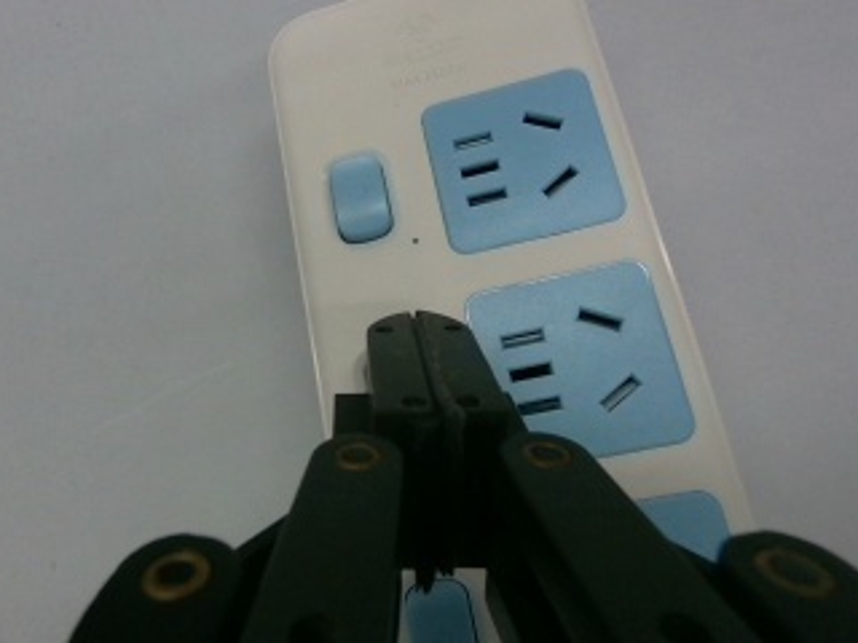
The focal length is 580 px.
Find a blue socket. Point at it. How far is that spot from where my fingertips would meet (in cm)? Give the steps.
Where the fingertips would meet: pixel (417, 360), depth ≈ 11.4 cm
Blue socket: pixel (580, 354), depth ≈ 10.6 cm
Ahead = object depth − fingertip depth = 10.6 − 11.4 = -0.8 cm
Right of the fingertips ≈ 2.9 cm
Down from the fingertips ≈ -0.1 cm
Total distance = √(ahead² + right² + down²) = √((-0.8)² + 2.9² + (-0.1)²) = 3.0 cm
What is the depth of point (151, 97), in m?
0.173
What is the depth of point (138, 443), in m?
0.149
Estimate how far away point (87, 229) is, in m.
0.167
